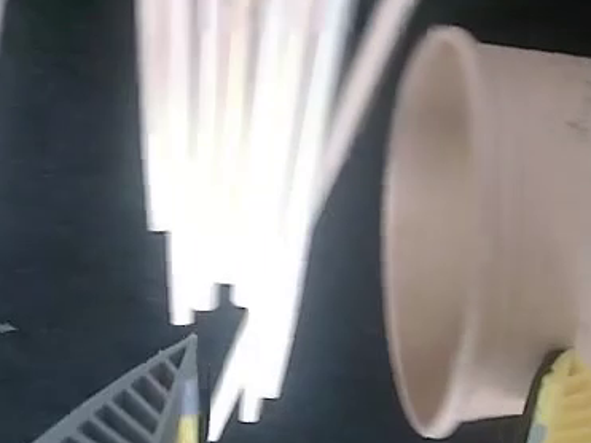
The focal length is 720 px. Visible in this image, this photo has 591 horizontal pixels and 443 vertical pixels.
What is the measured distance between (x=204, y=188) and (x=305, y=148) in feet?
0.086

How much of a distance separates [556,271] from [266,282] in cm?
8.0

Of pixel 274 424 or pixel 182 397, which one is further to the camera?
pixel 274 424

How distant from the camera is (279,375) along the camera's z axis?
0.188 metres

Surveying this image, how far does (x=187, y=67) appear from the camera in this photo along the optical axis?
0.168 meters

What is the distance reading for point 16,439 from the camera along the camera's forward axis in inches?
7.97

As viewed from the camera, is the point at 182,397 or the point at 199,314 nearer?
the point at 182,397

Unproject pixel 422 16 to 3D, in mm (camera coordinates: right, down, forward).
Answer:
(28, -45, 161)

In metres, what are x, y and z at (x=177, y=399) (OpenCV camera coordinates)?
(-0.019, 0.028, 0.113)

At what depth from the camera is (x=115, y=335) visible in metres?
0.190

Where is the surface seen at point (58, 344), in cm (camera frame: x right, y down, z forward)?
(-6.4, 3.3, 19.2)

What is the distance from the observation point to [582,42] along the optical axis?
160 millimetres

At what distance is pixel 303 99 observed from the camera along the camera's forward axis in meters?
0.167

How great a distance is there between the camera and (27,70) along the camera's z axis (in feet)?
0.564

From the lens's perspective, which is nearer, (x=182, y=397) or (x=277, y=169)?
(x=182, y=397)

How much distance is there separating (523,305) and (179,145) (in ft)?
0.298

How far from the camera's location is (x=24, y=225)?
0.183 m

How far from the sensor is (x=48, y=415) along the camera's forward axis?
0.199 metres

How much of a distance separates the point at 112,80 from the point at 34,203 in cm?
3.7

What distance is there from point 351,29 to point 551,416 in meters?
0.094

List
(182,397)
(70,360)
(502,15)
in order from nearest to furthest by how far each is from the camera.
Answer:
(182,397) < (502,15) < (70,360)

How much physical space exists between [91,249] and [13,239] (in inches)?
0.80

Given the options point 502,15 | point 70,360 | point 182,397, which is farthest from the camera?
point 70,360
